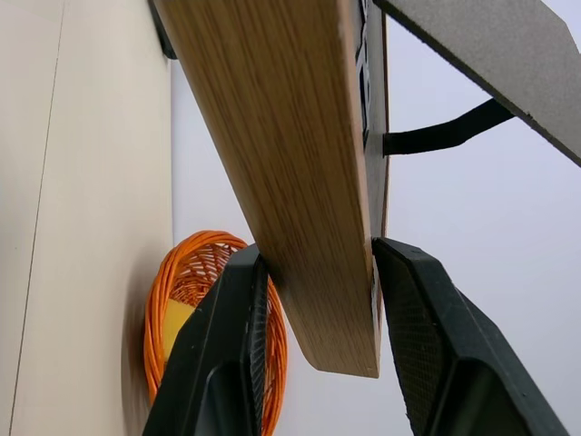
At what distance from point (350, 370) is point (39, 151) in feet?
0.79

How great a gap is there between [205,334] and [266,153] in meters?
0.04

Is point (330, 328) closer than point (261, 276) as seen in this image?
No

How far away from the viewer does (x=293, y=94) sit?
0.192 ft

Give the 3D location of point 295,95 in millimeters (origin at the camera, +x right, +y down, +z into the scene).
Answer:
(1, -20, 59)

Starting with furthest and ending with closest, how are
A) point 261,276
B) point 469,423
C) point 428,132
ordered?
point 428,132, point 261,276, point 469,423

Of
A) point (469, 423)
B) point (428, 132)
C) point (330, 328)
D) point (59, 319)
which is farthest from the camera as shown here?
point (59, 319)

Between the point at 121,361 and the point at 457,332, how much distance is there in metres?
0.31

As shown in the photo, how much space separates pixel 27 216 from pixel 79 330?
89 mm

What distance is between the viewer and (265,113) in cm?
6.1

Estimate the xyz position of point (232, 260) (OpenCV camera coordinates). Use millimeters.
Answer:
(-13, 9, 81)

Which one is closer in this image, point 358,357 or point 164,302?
point 358,357

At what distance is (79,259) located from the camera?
0.26 metres

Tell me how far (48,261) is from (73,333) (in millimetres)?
55

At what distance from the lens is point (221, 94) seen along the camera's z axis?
0.199 feet

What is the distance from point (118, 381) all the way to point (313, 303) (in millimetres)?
268

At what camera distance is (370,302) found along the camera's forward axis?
0.302 feet

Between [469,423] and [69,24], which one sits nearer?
[469,423]

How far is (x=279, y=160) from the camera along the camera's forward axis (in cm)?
6.7

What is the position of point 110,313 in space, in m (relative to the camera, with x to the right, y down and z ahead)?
(-0.148, 0.079, 0.292)

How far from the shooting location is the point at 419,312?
0.221 ft

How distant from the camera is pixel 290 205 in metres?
0.07

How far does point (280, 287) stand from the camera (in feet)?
0.31
